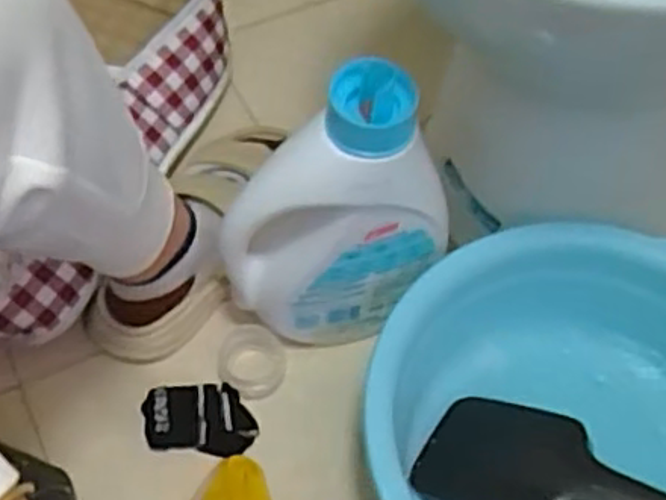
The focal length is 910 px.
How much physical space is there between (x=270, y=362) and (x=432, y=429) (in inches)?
5.70

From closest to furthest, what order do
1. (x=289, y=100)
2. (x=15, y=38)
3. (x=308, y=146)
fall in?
(x=15, y=38) → (x=308, y=146) → (x=289, y=100)

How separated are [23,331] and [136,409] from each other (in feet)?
0.36

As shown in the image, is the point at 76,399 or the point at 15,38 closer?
the point at 15,38

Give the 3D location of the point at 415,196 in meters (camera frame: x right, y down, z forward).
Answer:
(0.055, -0.036, 0.614)

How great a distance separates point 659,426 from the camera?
27.38 inches

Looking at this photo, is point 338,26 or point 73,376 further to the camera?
point 338,26

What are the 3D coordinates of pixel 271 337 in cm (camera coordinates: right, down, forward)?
(-5.2, 7.3, 75.6)

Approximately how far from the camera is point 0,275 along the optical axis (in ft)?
2.22

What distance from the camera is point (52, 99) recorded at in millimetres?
403

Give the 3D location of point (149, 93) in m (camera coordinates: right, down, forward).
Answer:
(-0.168, -0.142, 0.825)

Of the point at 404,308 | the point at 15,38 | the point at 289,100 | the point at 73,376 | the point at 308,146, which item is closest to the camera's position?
the point at 15,38

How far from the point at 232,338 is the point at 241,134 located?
0.18 meters

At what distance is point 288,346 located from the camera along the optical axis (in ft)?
2.46

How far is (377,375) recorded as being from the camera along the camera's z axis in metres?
0.65

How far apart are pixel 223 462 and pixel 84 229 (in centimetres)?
26.8

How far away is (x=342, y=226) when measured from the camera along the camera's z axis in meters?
0.62

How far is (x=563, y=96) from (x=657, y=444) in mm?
276

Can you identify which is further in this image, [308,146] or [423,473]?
[423,473]

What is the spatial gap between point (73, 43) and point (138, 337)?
374mm

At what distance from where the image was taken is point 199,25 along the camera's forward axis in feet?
2.76

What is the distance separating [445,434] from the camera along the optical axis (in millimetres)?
679

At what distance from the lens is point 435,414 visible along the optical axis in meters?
0.69
